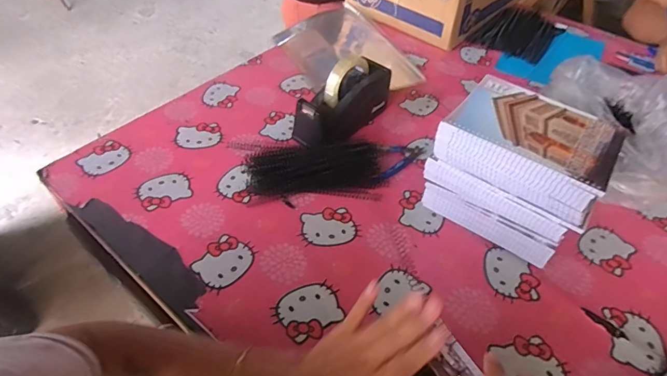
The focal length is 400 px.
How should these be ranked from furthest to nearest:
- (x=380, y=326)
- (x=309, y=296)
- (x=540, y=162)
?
1. (x=309, y=296)
2. (x=540, y=162)
3. (x=380, y=326)

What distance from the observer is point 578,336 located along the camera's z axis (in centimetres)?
52.5

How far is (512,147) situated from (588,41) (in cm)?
79.4

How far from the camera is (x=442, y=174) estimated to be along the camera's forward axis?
585 mm

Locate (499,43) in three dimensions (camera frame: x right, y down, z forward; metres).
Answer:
(0.411, -0.358, 1.006)

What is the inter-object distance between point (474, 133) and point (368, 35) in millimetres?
634

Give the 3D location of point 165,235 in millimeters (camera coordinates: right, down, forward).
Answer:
(-253, 71, 604)

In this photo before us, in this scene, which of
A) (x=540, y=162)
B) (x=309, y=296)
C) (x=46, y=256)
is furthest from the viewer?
(x=46, y=256)

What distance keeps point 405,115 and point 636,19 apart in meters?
0.710

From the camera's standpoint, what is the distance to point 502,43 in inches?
39.70

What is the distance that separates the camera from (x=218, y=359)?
0.403 meters

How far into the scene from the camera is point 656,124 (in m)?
0.631

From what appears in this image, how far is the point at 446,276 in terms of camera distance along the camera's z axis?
57.1cm

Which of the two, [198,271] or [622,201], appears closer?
[198,271]

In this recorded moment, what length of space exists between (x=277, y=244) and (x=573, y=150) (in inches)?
16.31

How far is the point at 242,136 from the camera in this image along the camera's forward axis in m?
0.760

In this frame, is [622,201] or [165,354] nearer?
[165,354]

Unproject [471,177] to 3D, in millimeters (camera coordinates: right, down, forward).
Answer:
(190, -14, 556)

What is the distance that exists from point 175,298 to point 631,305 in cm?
62.3

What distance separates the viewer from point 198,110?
0.814 m

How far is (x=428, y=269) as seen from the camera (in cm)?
58.1

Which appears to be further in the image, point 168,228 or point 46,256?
point 46,256

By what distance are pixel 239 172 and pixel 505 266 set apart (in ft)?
1.471
